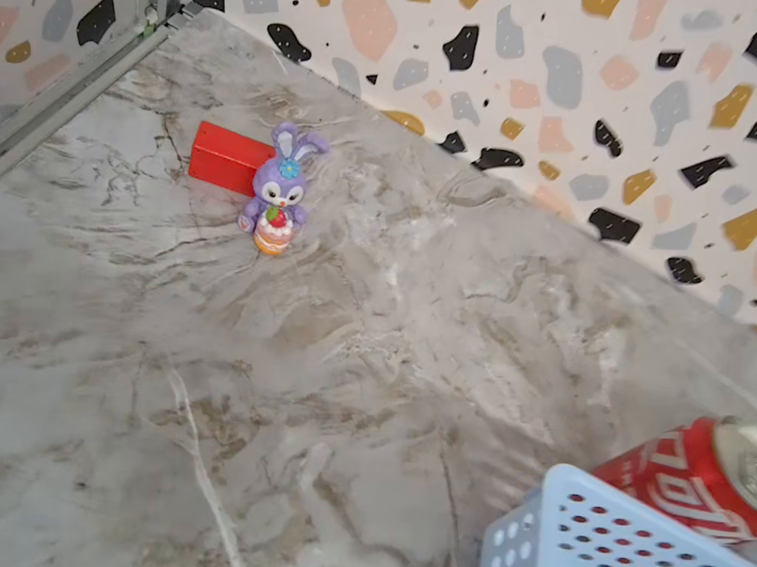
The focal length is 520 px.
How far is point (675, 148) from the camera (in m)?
0.492
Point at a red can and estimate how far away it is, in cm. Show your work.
Location: (713, 475)
Edge pixels: (678, 520), (733, 419)
Apparent size = sqrt((733 - 678)^2 + (520 - 419)^2) = 115 px
Real size ≈ 6.1 cm
Depth = focal length * real size / apparent size = 520 * 6.1 / 115 = 27.6 cm
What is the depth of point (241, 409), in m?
0.306
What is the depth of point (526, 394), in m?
0.397
